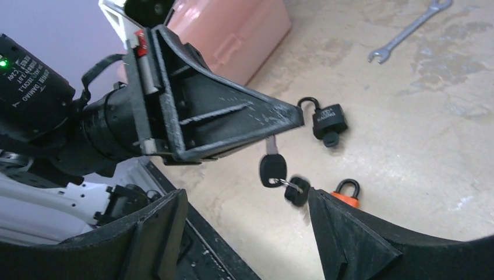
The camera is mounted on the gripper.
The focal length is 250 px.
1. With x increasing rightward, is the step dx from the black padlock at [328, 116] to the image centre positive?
no
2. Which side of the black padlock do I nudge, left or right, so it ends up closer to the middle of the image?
right
